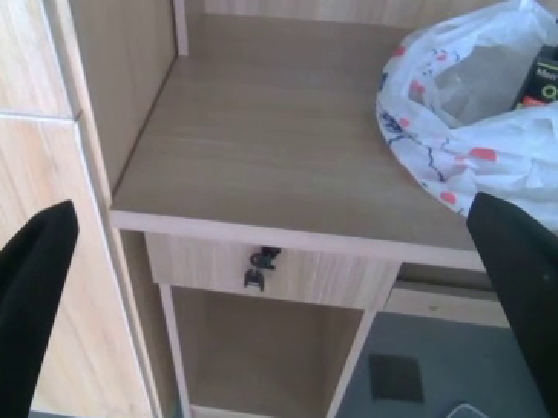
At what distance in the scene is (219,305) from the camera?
106.8cm

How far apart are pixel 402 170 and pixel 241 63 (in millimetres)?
277

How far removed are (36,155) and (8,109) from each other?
0.052 meters

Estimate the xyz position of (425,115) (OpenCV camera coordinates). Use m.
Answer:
(0.147, -0.094, 0.541)

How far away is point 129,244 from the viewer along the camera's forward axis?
1.932ft

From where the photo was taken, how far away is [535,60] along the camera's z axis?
612 mm

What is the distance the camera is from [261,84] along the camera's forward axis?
686 millimetres

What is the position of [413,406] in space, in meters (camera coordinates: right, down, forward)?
(0.281, 0.420, 1.086)

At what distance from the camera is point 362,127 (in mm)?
642

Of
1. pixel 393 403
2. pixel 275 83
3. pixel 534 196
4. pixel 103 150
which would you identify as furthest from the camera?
pixel 393 403

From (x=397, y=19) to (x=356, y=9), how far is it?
0.064 meters

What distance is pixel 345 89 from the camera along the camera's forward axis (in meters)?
0.695

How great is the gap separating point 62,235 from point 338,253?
16.89 inches

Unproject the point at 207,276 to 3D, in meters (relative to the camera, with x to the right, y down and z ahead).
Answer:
(-0.085, 0.081, 0.594)

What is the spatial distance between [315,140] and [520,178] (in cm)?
22.0

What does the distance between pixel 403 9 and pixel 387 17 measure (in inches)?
0.99

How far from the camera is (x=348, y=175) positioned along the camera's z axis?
58.3cm

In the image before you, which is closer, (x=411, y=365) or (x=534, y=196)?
(x=534, y=196)

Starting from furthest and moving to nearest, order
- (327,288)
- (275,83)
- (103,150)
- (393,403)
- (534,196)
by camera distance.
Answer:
(393,403) → (275,83) → (327,288) → (534,196) → (103,150)

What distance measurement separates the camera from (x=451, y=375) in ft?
3.733

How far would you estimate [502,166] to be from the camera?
52.4 cm

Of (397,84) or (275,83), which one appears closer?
(397,84)
